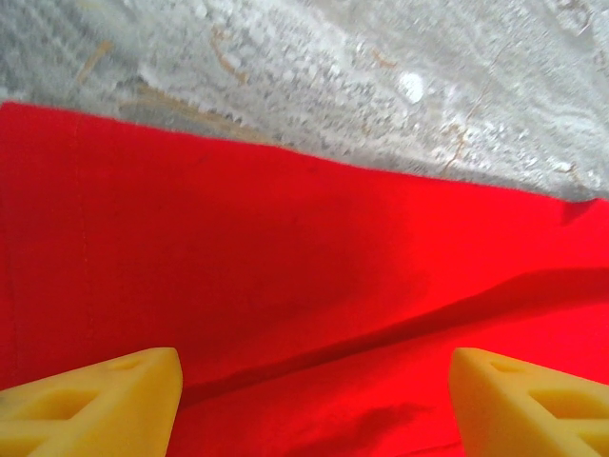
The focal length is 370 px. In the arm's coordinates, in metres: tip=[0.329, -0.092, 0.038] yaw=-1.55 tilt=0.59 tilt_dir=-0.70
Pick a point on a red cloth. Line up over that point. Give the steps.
Red cloth: pixel (314, 288)
Where the gripper would land: (287, 345)
Error right in the image ≈ 0.008 m
Error up in the image ≈ 0.017 m
Image right, in the arm's axes = (cos(yaw), sin(yaw)) = (cos(-1.55), sin(-1.55)) = (0.021, -1.000)
Image up, in the arm's axes = (-sin(yaw), cos(yaw)) = (1.000, 0.021)
Move = error right * image right + error up * image up = 0.008 * (0.021, -1.000) + 0.017 * (1.000, 0.021) = (0.017, -0.008) m
Goal = tip + move = (0.329, -0.092) + (0.017, -0.008) = (0.346, -0.100) m
Distance to move = sqrt(0.017^2 + (-0.008)^2) = 0.019 m
Lined up already (within 0.02 m)? 0.019 < 0.02, so yes
